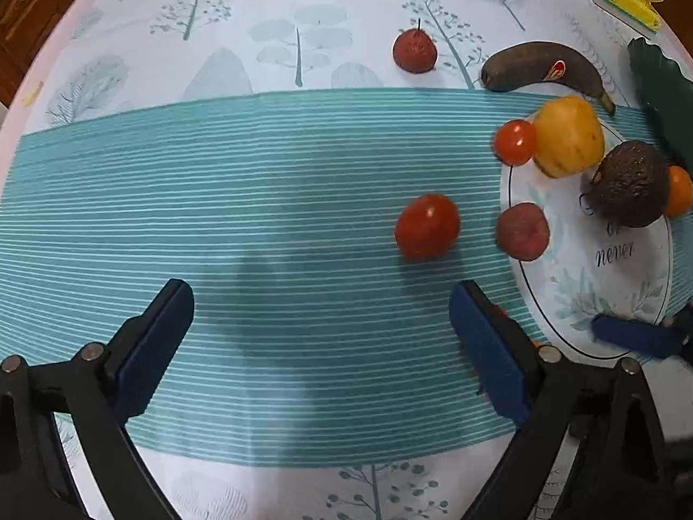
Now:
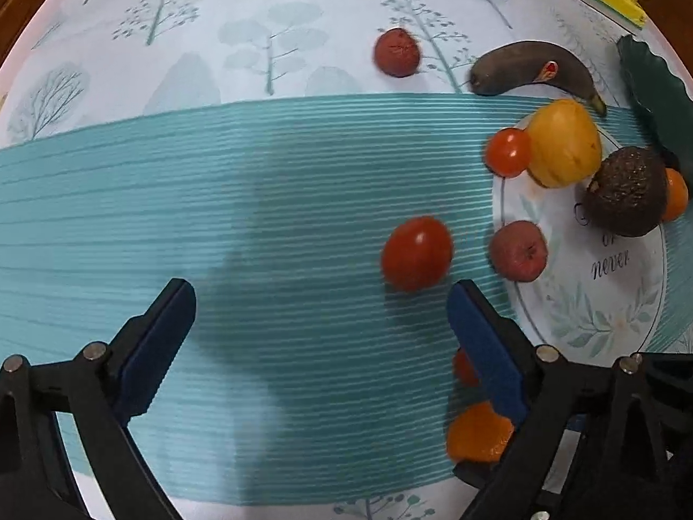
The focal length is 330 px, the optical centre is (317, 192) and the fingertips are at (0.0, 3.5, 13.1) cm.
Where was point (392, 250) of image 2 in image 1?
[404, 223]
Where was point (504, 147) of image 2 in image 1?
[511, 137]
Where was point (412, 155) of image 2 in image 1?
[426, 143]
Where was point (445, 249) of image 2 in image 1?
[453, 223]
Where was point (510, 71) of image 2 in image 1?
[520, 69]
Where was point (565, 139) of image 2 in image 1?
[567, 130]
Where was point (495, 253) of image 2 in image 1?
[501, 233]
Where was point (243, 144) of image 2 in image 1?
[271, 129]
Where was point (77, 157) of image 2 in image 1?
[115, 138]
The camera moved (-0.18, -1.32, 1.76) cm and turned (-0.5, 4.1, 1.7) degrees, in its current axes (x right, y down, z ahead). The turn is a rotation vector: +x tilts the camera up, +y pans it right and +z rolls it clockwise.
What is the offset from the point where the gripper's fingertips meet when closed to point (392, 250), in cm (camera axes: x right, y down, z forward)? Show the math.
In image 1: (404, 223)
Lens distortion: small
Corrected for the turn = (404, 223) rotated by (0.5, -4.1, -1.7) degrees = (380, 217)
Shift in y = 217 - 250 = -33 px
Pixels from centre = 217 - 192 = 25 px
Depth = (focal length * move down - pixels from centre * move ahead) / shift = (330 * (-1.32) - 25 * 1.76) / (-33) = (-435.6 - 44) / (-33) = -479.6 / (-33) = 14.5 cm
Right of the camera = (x - centre x) * depth / focal length = (392 - 317) * 14.5 / 330 = 3.3 cm
Down from the camera = (y - centre y) * depth / focal length = (250 - 192) * 14.5 / 330 = 2.5 cm
Offset = (right, down, depth) - fingertips = (3.3, 2.5, 14.5) - (0.0, 3.5, 13.1) = (3.3, -1.0, 1.4) cm
Between the fingers? no
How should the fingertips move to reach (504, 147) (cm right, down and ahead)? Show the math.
In image 1: (511, 137)
Lens distortion: too large to triangulate
Depth ~ 16.2 cm
Right of the camera ~ 10.4 cm
Down from the camera ~ -2.6 cm
Offset = (right, down, depth) - fingertips = (10.4, -2.6, 16.2) - (0.0, 3.5, 13.1) = (10.4, -6.1, 3.1) cm
Between the fingers? no
